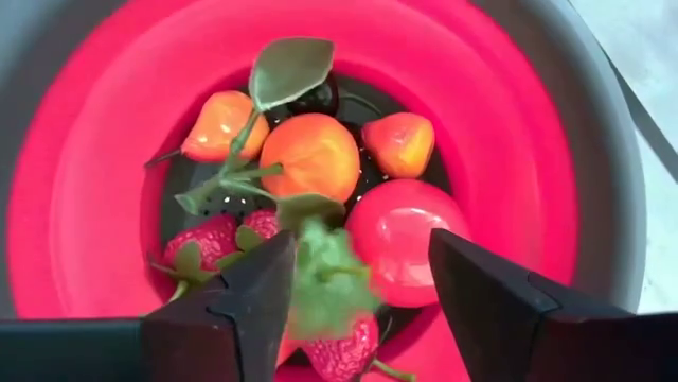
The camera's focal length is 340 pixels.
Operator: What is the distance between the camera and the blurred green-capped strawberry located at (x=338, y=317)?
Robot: Close to 130 mm.
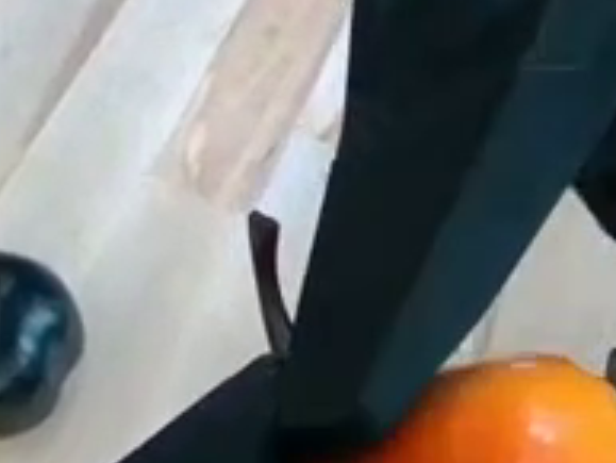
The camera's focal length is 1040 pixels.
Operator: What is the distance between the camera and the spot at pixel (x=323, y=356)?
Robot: Close to 90 mm.
